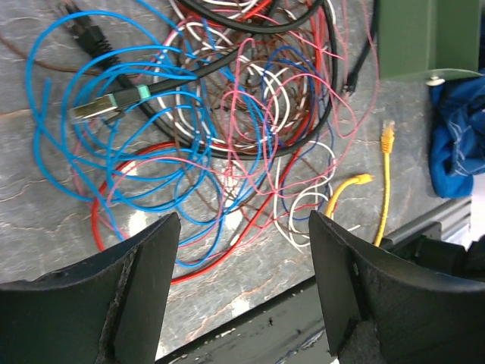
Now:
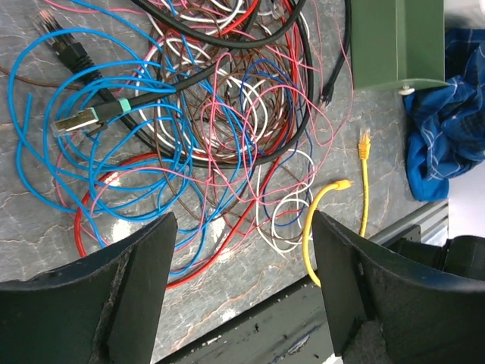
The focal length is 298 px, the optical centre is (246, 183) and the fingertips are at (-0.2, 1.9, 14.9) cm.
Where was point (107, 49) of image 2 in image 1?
[126, 33]
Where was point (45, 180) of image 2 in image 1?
[63, 167]
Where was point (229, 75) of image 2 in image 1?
[250, 62]
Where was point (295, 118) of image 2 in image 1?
[317, 109]
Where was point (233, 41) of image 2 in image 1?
[255, 25]
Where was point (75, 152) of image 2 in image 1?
[92, 139]
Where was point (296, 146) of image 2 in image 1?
[317, 138]
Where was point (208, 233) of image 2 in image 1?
[225, 225]
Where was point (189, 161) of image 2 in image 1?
[208, 151]
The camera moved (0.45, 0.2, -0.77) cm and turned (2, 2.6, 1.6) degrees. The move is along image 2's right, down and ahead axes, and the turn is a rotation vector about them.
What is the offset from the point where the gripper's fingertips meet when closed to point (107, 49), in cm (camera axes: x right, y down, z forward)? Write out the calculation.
In image 1: (126, 33)
Lens distortion: small
Corrected for the turn = (126, 33) rotated by (-2, -2.6, -1.6) degrees = (108, 47)
Shift in y = 47 - 49 = -2 px, too small to triangulate
Depth ~ 19.2 cm
Right of the camera ~ -9.1 cm
Down from the camera ~ -8.7 cm
Offset = (right, down, depth) - fingertips = (-9.1, -8.7, 19.2) - (-0.2, 1.9, 14.9) = (-8.9, -10.6, 4.3) cm
Between the fingers? no
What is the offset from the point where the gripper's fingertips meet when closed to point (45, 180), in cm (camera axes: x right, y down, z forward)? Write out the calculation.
In image 1: (63, 167)
Lens distortion: small
Corrected for the turn = (63, 167) rotated by (-2, -2.6, -1.6) degrees = (44, 183)
Shift in y = 183 - 180 = 3 px, too small to triangulate
Depth ~ 17.3 cm
Right of the camera = (x - centre x) * depth / focal length = (45 - 246) * 17.3 / 298 = -11.7 cm
Down from the camera = (y - centre y) * depth / focal length = (180 - 183) * 17.3 / 298 = -0.2 cm
Offset = (right, down, depth) - fingertips = (-11.7, -0.2, 17.3) - (-0.2, 1.9, 14.9) = (-11.5, -2.1, 2.4) cm
Between the fingers? no
